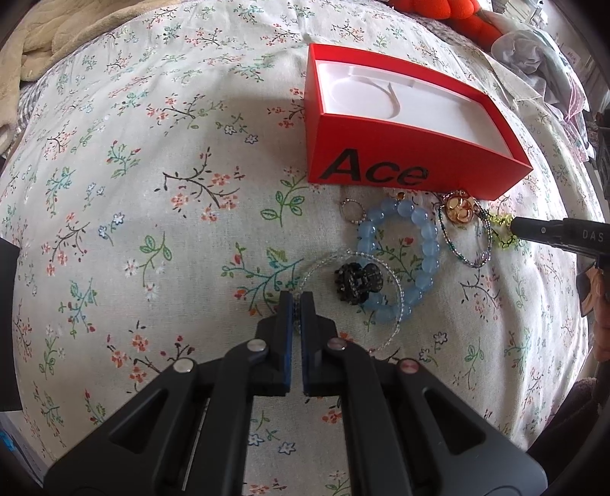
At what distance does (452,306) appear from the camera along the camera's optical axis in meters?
0.12

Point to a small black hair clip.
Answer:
[357, 284]

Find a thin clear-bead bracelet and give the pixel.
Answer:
(397, 282)

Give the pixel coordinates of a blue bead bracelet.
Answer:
(427,244)

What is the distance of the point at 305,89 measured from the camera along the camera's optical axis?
0.509ft

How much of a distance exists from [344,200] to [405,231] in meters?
0.04

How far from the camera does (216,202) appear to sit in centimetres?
13.6

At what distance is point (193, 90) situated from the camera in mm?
174

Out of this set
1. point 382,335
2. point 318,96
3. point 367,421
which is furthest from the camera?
point 382,335

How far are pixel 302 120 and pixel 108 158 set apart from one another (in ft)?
0.54

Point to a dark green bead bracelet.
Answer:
[467, 240]

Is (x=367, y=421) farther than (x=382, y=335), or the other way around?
(x=382, y=335)

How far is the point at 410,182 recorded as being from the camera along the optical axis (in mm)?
144

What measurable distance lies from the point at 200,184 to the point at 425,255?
0.491 feet

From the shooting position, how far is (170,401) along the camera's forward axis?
0.155ft

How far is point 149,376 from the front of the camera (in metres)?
0.10

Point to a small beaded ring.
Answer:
(353,210)

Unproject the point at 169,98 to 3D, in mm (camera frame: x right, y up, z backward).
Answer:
(-117, 133, -167)

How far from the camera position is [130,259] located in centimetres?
11.9

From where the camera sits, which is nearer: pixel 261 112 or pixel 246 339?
pixel 246 339

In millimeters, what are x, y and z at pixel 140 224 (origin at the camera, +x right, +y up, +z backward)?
(-96, 10, -124)

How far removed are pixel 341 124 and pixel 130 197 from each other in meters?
0.14

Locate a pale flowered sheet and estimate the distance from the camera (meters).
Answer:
(153, 191), 0.131 meters
